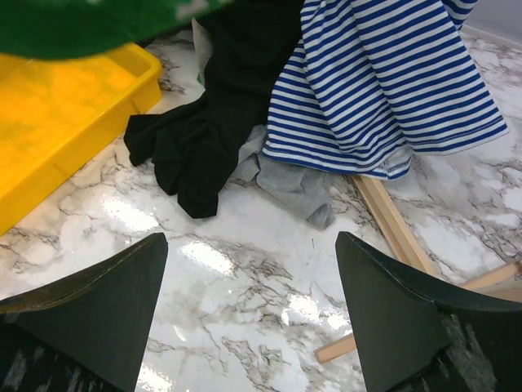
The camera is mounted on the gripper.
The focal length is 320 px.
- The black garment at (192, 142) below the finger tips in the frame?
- No.
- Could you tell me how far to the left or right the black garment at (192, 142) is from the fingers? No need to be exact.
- Left: 7 centimeters.
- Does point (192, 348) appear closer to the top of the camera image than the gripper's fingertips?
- No.
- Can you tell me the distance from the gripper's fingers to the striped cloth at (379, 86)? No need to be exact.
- ~25 centimeters.
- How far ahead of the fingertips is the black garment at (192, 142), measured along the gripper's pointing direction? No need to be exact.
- ~20 centimeters.
